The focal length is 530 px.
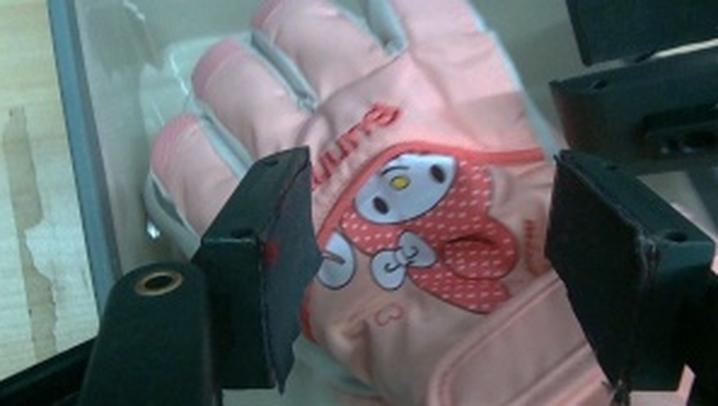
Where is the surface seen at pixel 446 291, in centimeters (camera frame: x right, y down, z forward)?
(2.1, 2.1, 12.5)

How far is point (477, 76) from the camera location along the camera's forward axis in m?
0.133

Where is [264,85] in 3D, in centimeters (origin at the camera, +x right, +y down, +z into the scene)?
(-2.7, -3.4, 14.9)

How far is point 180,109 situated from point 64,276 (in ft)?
0.268

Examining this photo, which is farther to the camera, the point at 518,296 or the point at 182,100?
the point at 182,100

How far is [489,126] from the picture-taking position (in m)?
0.130

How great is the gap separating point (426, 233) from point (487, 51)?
5.1 cm

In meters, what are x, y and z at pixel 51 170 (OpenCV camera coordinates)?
(-0.127, -0.014, 0.222)

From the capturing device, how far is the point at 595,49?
14.3 cm

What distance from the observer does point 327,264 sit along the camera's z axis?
12.7 cm

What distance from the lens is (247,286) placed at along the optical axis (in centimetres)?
7.5

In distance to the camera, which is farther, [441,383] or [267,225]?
[441,383]

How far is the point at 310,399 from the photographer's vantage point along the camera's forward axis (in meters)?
0.202

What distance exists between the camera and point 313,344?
0.431ft

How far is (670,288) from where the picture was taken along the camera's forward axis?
0.231 ft

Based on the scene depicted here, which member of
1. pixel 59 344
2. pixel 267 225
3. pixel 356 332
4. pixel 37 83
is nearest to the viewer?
pixel 267 225

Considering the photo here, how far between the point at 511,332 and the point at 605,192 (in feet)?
0.148

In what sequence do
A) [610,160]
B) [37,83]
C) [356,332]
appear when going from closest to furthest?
1. [610,160]
2. [356,332]
3. [37,83]

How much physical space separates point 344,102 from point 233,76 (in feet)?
0.140

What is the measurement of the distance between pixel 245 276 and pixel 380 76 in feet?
0.248

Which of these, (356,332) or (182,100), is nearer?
(356,332)

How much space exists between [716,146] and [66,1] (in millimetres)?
166

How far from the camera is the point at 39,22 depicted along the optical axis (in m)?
0.242
